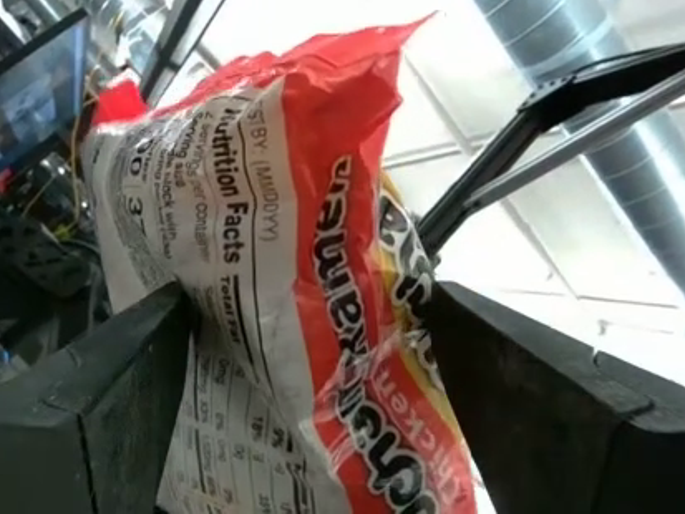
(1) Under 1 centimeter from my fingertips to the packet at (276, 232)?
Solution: no
